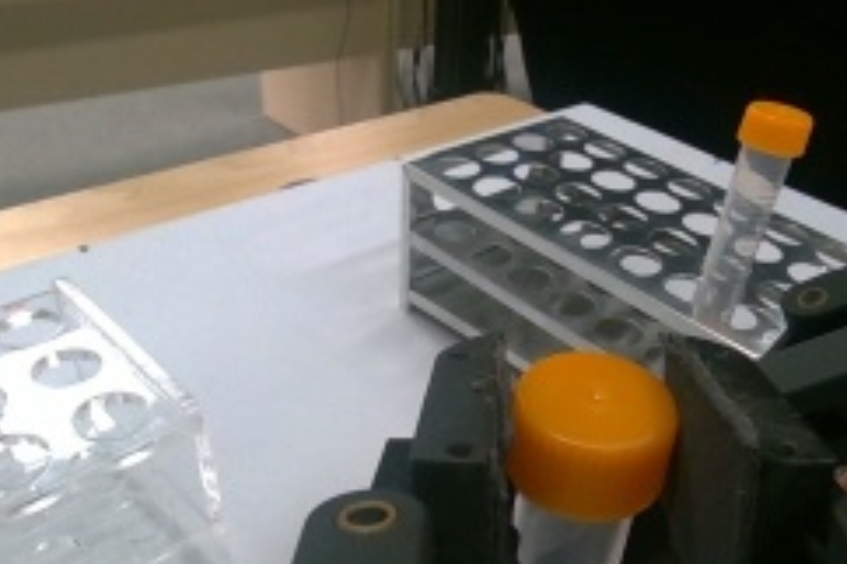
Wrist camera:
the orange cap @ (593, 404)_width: 1.9 cm
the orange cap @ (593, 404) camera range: 9.4 cm
